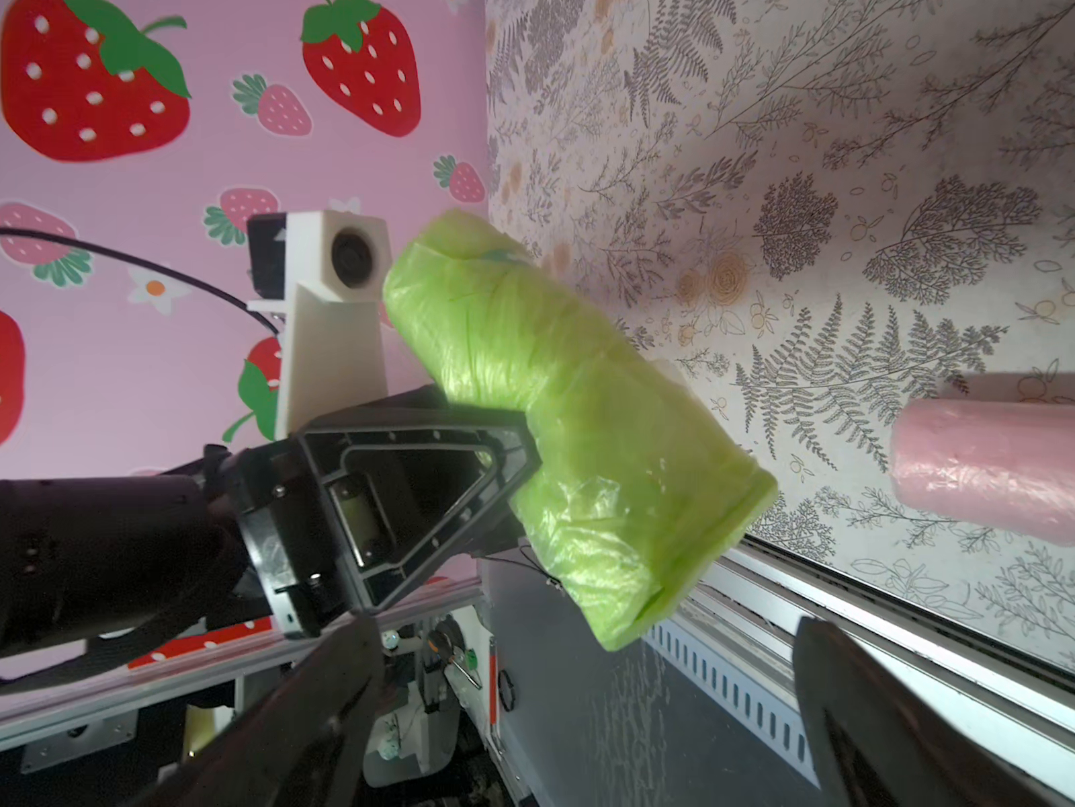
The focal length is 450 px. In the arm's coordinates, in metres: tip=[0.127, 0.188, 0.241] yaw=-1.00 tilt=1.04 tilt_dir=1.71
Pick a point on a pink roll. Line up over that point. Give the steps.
Pink roll: pixel (1061, 475)
Where the gripper would land: (671, 616)
Gap right in the picture ≈ 0.030 m
Gap up in the picture ≈ 0.015 m
Picture right, in the arm's axes = (cos(yaw), sin(yaw)) = (cos(-1.00), sin(-1.00)) = (0.540, -0.841)
Picture up, in the arm's axes = (-sin(yaw), cos(yaw)) = (0.841, 0.540)
Move = gap right × picture right + gap up × picture up = 0.030 × (0.540, -0.841) + 0.015 × (0.841, 0.540) = (0.029, -0.017) m
Goal = tip + move = (0.127, 0.188) + (0.029, -0.017) = (0.156, 0.171) m
Distance to move = √(0.029² + (-0.017)²) = 0.034 m
Lined up to begin with (within 0.02 m)? 0.034 ≥ 0.02, so no
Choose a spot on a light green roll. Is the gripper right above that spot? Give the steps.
Light green roll: pixel (608, 454)
Where the gripper would land: (671, 616)
Gap right in the picture ≈ -0.016 m
Gap up in the picture ≈ 0.035 m
Picture right, in the arm's axes = (cos(yaw), sin(yaw)) = (cos(-1.00), sin(-1.00)) = (0.540, -0.841)
Picture up, in the arm's axes = (-sin(yaw), cos(yaw)) = (0.841, 0.540)
Move = gap right × picture right + gap up × picture up = -0.016 × (0.540, -0.841) + 0.035 × (0.841, 0.540) = (0.021, 0.032) m
Goal = tip + move = (0.127, 0.188) + (0.021, 0.032) = (0.148, 0.220) m
Distance to move = √(0.021² + 0.032²) = 0.038 m
Lined up (within 0.02 m)? 0.038 ≥ 0.02, so no
